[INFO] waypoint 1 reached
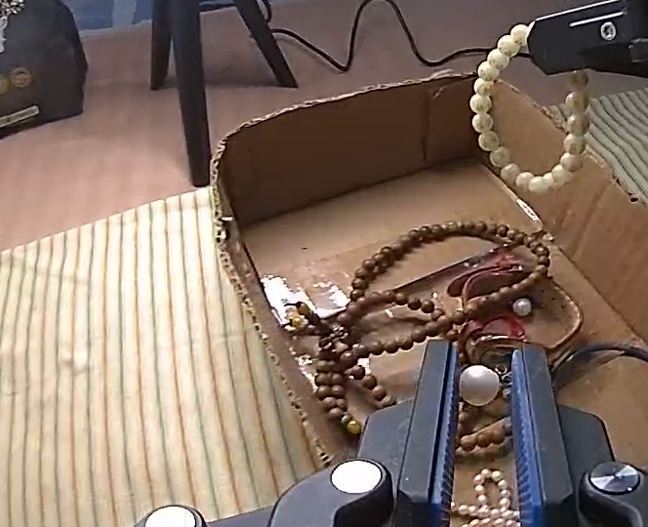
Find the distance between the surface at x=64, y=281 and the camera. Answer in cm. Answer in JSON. {"answer_cm": 31.9}
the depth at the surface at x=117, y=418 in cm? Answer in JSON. {"answer_cm": 26.4}
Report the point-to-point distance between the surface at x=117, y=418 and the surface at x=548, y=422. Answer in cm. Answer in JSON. {"answer_cm": 22.4}
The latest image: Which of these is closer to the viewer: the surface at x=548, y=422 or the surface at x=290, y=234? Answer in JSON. {"answer": "surface at x=548, y=422"}
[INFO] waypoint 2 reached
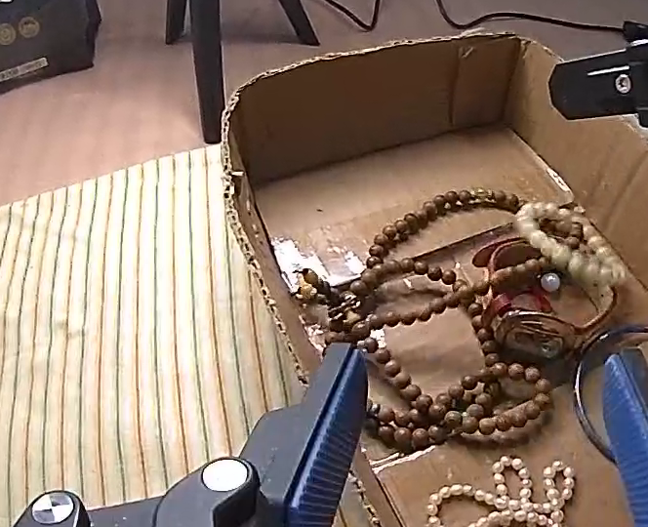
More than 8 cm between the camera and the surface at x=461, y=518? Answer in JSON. {"answer": true}
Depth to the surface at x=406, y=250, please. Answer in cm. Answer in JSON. {"answer_cm": 27.5}
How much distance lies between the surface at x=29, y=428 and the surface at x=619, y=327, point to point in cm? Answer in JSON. {"answer_cm": 26.3}
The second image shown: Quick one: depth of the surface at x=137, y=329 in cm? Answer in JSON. {"answer_cm": 26.7}
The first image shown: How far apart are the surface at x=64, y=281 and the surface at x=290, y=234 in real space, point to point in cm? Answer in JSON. {"answer_cm": 13.4}
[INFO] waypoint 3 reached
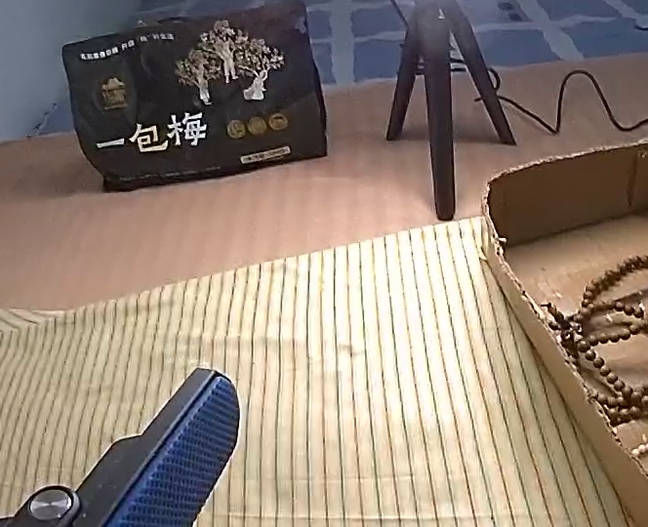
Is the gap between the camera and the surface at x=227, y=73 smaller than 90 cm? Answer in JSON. {"answer": true}
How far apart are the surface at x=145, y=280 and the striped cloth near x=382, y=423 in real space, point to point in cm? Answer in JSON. {"answer_cm": 22.9}
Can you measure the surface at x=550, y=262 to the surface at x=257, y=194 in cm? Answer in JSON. {"answer_cm": 25.8}
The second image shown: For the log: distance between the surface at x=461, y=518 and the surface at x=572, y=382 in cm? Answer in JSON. {"answer_cm": 7.4}
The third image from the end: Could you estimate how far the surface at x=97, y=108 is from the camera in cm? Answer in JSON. {"answer_cm": 44.3}
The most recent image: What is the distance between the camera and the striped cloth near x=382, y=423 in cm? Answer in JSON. {"answer_cm": 33.1}
